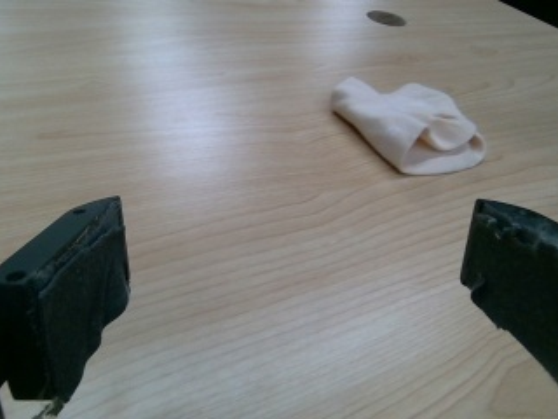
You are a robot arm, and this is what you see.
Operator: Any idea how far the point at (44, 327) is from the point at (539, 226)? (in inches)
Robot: 3.6
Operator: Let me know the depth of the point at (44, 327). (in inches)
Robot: 2.4
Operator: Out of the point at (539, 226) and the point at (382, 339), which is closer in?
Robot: point at (539, 226)
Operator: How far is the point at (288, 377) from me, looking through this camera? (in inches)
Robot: 5.9
